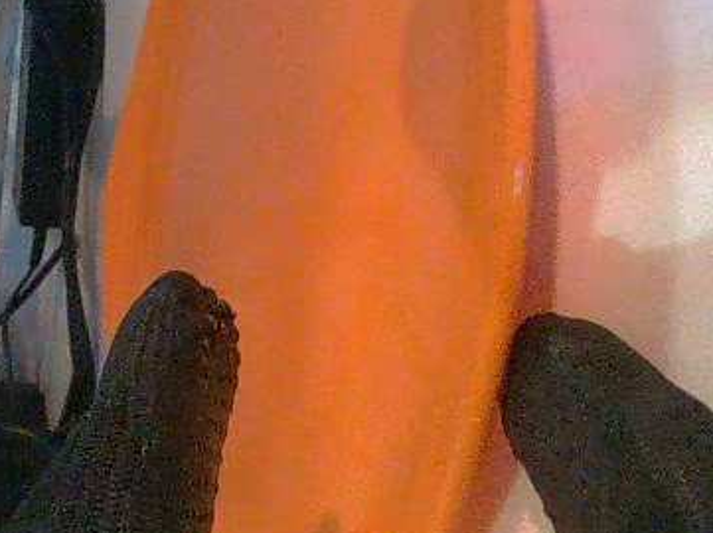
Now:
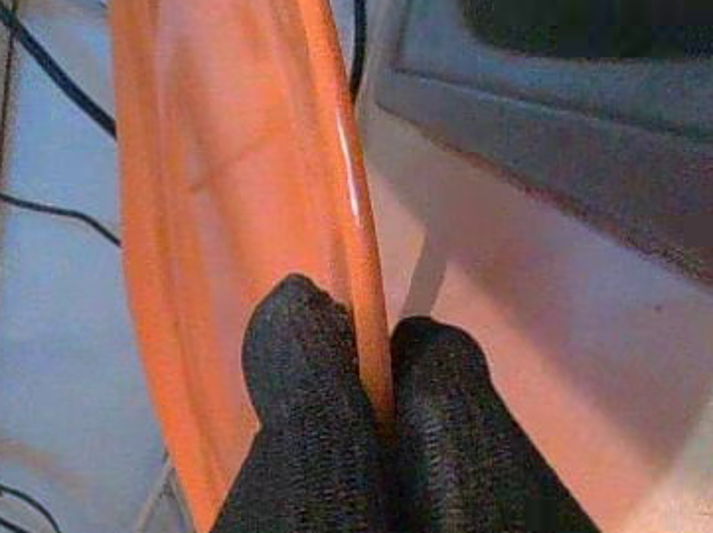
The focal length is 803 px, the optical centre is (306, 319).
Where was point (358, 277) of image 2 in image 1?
moved
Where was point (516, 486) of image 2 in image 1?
on the gripper
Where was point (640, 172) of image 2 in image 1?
out of view
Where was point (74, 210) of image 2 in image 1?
out of view
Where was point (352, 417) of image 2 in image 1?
on the gripper
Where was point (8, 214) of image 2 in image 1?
out of view
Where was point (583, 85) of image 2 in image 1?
out of view
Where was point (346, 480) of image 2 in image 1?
on the gripper
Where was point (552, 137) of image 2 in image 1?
out of view
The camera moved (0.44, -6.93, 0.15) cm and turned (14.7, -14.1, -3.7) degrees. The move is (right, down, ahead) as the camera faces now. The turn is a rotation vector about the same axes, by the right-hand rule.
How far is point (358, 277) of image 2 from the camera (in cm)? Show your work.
In image 1: it moved, so can't triangulate
Depth by eye ≈ 9.1 cm
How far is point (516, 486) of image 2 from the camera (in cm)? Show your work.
In image 1: it moves with the camera, so can't triangulate
Depth by eye ≈ 6.6 cm
